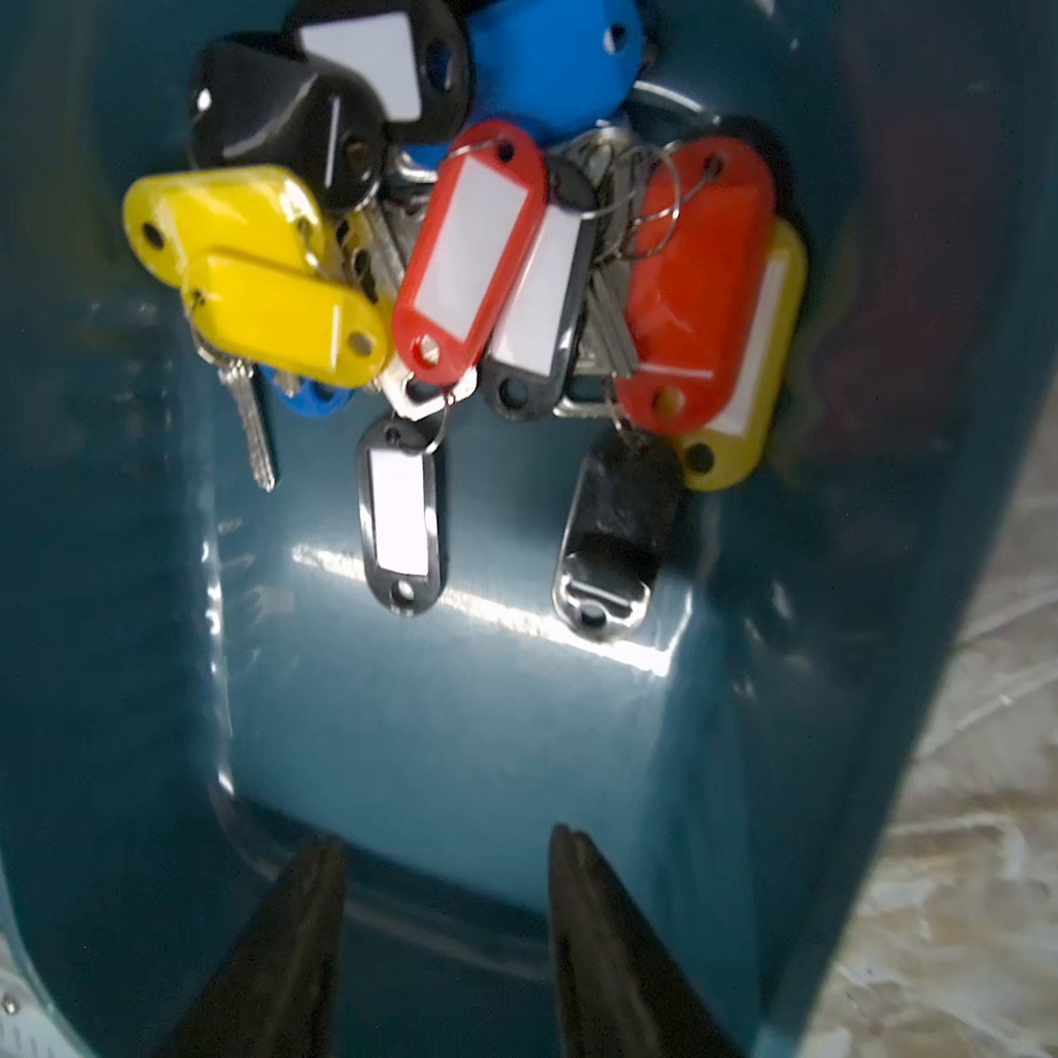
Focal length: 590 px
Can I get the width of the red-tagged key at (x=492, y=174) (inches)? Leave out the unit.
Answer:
0.9
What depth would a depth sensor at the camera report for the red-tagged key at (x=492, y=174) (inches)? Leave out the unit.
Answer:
4.3
